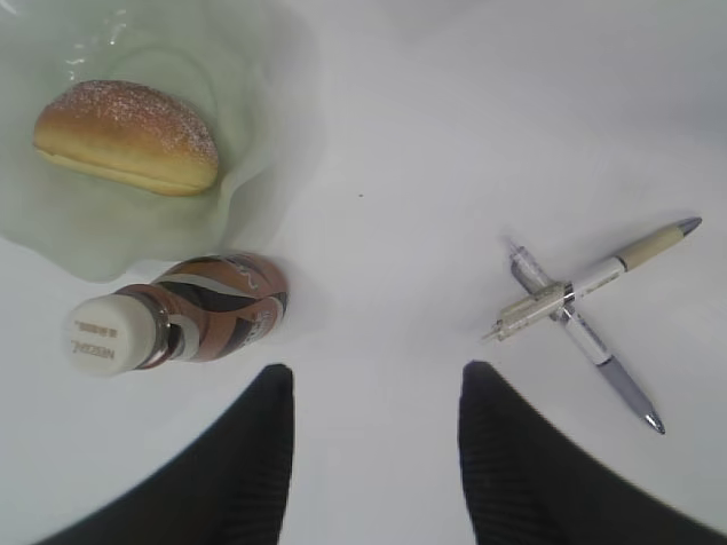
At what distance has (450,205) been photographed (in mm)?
358

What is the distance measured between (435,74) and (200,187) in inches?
6.45

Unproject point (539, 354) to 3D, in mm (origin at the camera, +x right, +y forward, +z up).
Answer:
(110, 354, -51)

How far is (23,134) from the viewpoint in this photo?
0.370 meters

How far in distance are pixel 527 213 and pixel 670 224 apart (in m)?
0.082

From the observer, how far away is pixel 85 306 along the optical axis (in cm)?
22.2

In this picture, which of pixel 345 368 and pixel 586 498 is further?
pixel 345 368

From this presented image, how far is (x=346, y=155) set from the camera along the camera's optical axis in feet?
1.206

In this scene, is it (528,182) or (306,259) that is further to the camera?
(306,259)

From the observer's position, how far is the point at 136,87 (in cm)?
33.4

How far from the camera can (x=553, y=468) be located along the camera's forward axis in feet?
0.261

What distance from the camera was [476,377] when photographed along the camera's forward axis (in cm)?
11.4

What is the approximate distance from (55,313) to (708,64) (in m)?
0.457

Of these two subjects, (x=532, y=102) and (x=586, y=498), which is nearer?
(x=586, y=498)

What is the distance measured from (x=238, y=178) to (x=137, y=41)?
0.464 ft

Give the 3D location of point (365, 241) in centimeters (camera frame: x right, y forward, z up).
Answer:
(0.2, 36.8, 2.1)

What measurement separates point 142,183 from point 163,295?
0.124 meters

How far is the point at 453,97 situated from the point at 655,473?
0.261 metres

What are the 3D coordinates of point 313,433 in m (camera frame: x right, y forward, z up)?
(-0.034, 0.381, -0.107)

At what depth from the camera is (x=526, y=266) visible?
345 millimetres

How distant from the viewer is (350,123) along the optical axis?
0.366m
